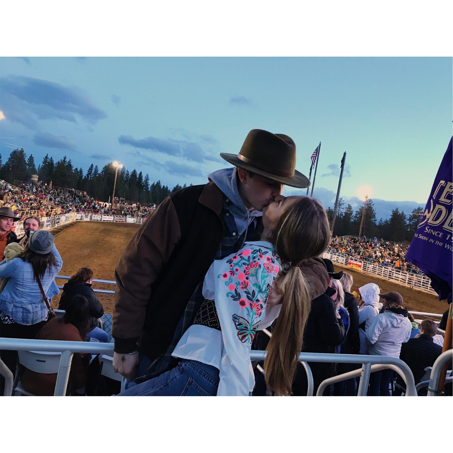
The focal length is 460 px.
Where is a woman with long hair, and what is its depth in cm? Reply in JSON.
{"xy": [248, 308], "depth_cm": 155.1}
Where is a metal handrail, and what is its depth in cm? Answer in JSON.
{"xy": [356, 360], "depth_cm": 215.4}
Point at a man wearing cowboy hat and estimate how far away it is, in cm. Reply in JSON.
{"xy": [193, 250], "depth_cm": 178.0}
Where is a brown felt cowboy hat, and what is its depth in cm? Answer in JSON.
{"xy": [269, 158], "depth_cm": 184.9}
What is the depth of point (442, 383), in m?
2.36
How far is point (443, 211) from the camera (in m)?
2.36
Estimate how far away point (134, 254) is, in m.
1.68
